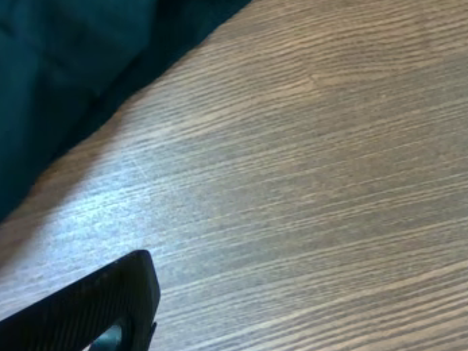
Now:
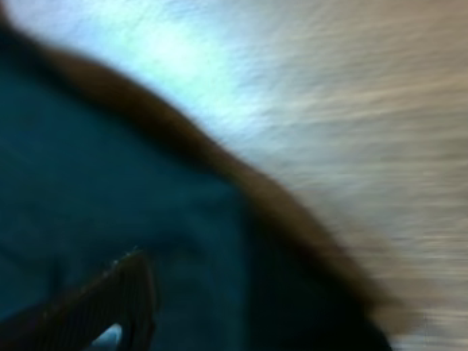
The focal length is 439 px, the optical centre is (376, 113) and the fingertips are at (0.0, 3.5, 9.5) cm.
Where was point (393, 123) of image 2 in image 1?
[229, 131]
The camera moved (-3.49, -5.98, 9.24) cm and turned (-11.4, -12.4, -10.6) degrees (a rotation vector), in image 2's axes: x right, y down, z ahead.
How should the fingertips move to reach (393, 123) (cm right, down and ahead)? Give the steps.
In image 1: (229, 131)
Lens distortion: small
Corrected for the turn = (229, 131) rotated by (11.4, 12.4, 10.6) degrees = (334, 26)
Parallax in y = 26 − 123 = -97 px
Pixels from centre = 26 − 113 = -87 px
Depth = (focal length × move down − pixels from centre × move ahead) / parallax = (439 × (-5.98) − (-87) × 9.24) / (-97) = (-2625.22 − (-803.88)) / (-97) = -1821.34 / (-97) = 18.8 cm
Right of the camera = (x − centre x) × depth / focal length = (393 − 376) × 18.8 / 439 = 0.7 cm
Down from the camera = (y − centre y) × depth / focal length = (123 − 113) × 18.8 / 439 = 0.4 cm
Offset = (right, down, depth) − fingertips = (0.7, 0.4, 18.8) − (0.0, 3.5, 9.5) = (0.7, -3.1, 9.3) cm
Between the fingers? no
